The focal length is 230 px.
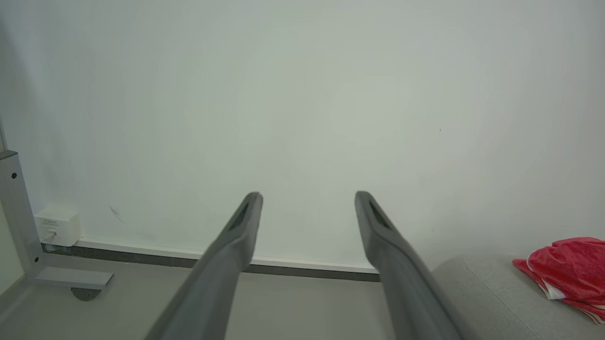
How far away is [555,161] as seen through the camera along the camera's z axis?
2.497ft

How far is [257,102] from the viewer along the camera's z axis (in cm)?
57.8

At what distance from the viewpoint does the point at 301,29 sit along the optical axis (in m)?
0.524

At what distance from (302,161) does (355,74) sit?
26.4 centimetres

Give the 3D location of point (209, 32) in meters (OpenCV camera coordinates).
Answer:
(-0.210, -0.332, 0.503)

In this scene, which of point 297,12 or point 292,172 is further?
point 292,172

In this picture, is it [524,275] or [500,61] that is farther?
[500,61]

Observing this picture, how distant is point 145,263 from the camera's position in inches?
28.11

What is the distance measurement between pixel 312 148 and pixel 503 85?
57.7 cm

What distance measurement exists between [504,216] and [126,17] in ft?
4.253

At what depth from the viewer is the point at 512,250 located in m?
0.928

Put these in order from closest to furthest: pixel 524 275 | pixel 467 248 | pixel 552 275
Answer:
pixel 552 275
pixel 524 275
pixel 467 248

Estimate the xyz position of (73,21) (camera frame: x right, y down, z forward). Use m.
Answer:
(-0.497, -0.343, 0.457)

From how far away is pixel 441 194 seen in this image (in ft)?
2.511

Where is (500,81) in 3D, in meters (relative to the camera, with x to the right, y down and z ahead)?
(0.561, -0.282, 0.628)

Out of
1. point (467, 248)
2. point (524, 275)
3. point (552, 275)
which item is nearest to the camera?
point (552, 275)

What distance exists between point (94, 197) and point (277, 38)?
648 millimetres

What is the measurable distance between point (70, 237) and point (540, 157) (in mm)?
1485

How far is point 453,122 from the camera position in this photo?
0.665 metres

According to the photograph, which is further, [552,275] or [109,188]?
[109,188]

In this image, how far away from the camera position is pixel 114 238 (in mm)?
674

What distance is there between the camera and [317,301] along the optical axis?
2.471 feet

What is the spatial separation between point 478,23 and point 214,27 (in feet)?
2.133
